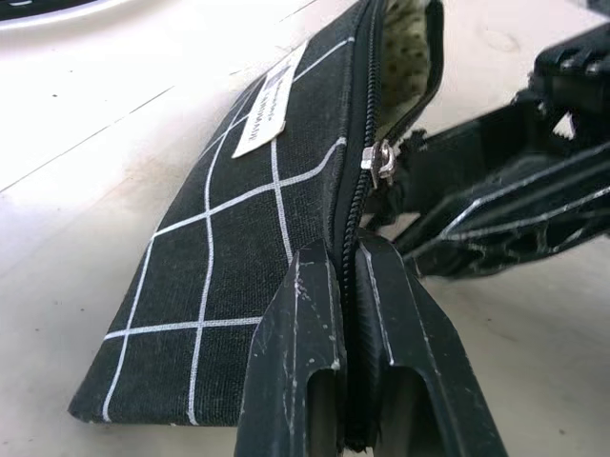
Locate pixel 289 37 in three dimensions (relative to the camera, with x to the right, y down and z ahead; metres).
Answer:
(-0.012, -0.149, 0.287)

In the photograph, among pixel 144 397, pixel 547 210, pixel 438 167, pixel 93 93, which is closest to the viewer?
pixel 547 210

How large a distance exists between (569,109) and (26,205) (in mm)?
223

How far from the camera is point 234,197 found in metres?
0.13

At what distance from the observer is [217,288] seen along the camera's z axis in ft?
0.38

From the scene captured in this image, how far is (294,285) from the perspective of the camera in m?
0.07

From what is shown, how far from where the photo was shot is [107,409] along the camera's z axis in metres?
0.12

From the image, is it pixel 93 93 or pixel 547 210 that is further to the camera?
pixel 93 93

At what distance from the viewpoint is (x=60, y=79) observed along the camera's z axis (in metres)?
0.22

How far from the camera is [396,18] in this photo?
4.90 inches

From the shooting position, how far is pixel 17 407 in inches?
4.80

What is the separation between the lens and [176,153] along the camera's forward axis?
0.20 meters

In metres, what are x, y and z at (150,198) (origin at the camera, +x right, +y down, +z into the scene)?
(-0.076, -0.016, 0.183)

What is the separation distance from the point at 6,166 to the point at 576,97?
239 mm

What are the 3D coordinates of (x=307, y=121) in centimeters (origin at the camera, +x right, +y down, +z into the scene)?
(0.1, -3.6, 12.3)

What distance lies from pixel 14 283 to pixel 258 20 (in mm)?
252

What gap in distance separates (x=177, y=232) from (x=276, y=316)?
93 mm

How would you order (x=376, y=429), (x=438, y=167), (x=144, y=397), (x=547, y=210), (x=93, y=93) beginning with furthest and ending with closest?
(x=93, y=93) > (x=438, y=167) > (x=144, y=397) > (x=547, y=210) > (x=376, y=429)

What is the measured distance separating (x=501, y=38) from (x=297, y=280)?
386mm

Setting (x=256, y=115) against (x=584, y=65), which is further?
(x=256, y=115)

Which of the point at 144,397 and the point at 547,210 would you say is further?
the point at 144,397

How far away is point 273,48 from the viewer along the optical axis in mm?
275

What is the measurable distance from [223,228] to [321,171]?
43mm
